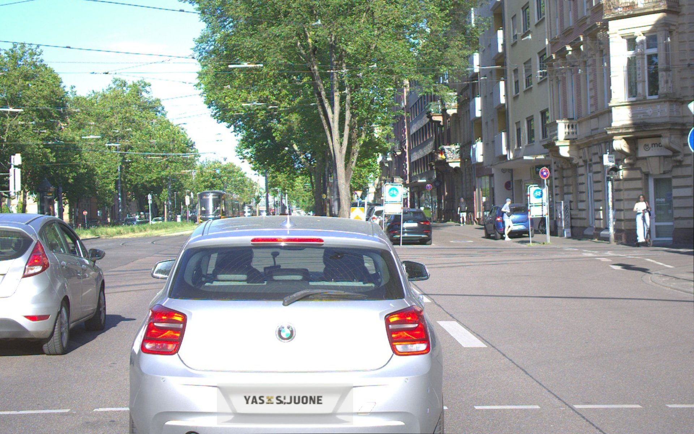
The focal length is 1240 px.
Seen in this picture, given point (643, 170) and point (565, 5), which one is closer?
point (643, 170)

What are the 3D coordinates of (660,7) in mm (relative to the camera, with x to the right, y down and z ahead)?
(10416, -6704, 40819)

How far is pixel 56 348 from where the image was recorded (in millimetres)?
11963

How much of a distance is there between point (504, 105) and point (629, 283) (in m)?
50.3

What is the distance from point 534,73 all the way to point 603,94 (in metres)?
16.0

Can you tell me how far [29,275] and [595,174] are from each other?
40.0 m

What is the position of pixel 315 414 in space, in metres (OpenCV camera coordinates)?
(-0.15, 0.99, 6.10)

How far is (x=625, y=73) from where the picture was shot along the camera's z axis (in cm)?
4199

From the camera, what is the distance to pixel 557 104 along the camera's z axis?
5699cm

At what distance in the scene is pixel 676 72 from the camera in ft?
133

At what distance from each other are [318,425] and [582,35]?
46697 millimetres

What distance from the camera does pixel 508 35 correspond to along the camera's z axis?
67.4m

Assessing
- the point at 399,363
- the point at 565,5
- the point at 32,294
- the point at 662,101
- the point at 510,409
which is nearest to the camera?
the point at 399,363

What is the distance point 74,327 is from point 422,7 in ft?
142

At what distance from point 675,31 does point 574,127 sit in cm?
988

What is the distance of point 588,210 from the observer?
50.7 meters

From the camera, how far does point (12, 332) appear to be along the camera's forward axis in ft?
37.9

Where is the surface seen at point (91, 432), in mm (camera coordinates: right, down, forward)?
(-1665, 1432, 8141)

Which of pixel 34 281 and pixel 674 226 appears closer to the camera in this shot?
pixel 34 281

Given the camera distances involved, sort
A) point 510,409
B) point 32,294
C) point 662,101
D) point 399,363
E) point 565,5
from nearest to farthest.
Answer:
point 399,363 → point 510,409 → point 32,294 → point 662,101 → point 565,5

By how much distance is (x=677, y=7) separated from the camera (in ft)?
133

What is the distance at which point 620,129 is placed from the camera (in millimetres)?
42021
